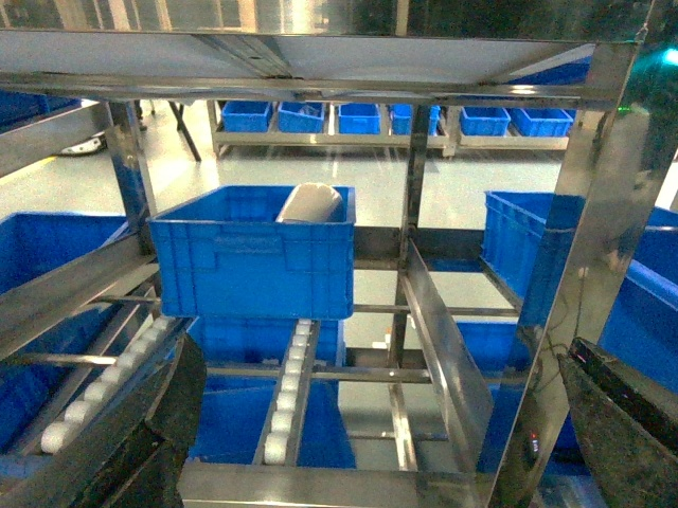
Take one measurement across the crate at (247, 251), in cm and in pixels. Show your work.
Actual span ≈ 30.3 cm
Edge pixels: (156, 250), (353, 253)
Span in pixels = √((353 − 156)² + (253 − 250)²) = 197 px
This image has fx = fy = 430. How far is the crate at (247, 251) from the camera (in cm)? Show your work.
Depth = focal length × actual span ÷ span in pixels = 430 × 30.3 ÷ 197 = 66.1 cm
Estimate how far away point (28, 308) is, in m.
0.70
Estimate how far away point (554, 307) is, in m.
0.26
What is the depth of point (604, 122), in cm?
21.3
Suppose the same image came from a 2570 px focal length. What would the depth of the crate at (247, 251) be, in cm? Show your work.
Depth = focal length × actual span ÷ span in pixels = 2570 × 30.3 ÷ 197 = 395.3 cm
